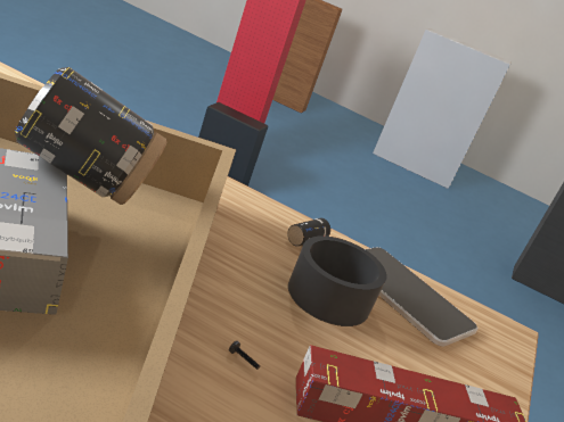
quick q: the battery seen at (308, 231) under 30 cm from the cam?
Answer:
no
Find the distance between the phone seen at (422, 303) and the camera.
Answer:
approx. 76.2 cm
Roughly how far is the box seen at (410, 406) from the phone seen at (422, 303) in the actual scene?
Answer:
approx. 22.2 cm
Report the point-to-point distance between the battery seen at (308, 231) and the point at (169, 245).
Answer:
approx. 16.9 cm
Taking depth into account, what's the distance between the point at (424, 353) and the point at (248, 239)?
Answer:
approx. 22.9 cm
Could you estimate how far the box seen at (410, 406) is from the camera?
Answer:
approx. 55.4 cm
